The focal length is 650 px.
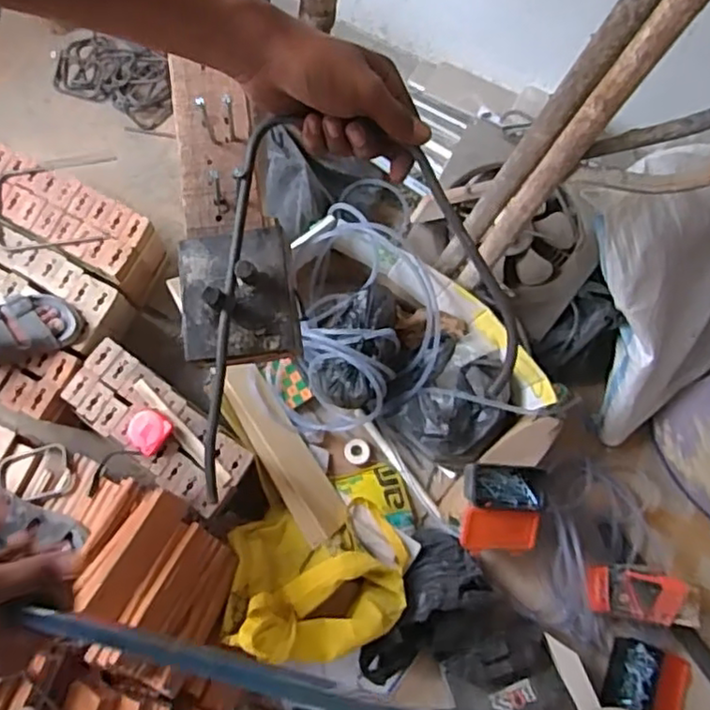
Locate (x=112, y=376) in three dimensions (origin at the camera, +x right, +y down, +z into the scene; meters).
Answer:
(-0.437, 0.039, 1.148)

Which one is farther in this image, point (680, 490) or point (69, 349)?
point (680, 490)

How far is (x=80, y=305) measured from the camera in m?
1.152

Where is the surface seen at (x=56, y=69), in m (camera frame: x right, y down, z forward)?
(-0.709, -0.678, 1.458)

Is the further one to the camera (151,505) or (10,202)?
(10,202)

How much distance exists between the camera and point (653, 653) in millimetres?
1355

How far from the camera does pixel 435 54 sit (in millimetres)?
1438

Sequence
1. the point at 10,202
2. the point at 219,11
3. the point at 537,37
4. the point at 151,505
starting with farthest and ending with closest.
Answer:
the point at 537,37, the point at 10,202, the point at 151,505, the point at 219,11

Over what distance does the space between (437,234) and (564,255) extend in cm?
26.2

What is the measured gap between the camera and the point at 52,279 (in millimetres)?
1158

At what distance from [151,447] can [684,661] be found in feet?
3.598

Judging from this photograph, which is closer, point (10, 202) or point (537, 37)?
point (10, 202)

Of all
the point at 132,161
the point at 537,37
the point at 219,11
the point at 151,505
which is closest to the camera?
the point at 219,11

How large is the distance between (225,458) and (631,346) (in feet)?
2.535

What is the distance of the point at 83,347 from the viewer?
1151mm

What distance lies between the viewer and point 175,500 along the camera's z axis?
107.1 cm

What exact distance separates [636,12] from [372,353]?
0.664 meters

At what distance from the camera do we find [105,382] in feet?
3.754

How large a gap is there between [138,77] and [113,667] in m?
1.205

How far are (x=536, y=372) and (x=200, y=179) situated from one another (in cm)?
89.9

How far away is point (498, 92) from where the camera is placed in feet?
4.749

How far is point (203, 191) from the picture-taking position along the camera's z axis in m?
0.482

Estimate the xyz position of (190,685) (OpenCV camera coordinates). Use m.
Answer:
(-0.280, 0.557, 1.130)
